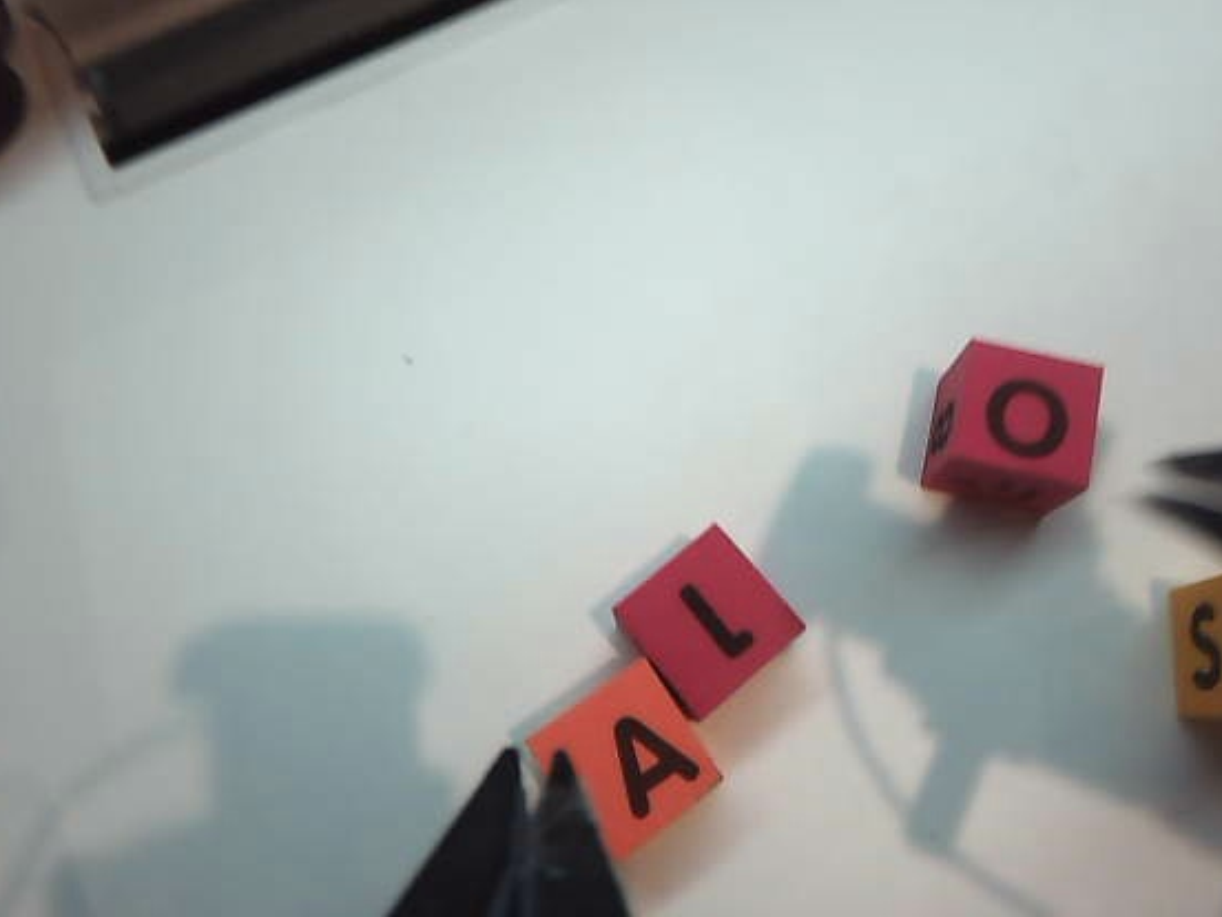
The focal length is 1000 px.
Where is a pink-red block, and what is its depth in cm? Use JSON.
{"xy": [1012, 441], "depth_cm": 38.0}
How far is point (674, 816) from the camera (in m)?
0.34
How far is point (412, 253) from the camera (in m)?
0.48
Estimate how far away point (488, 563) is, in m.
0.43
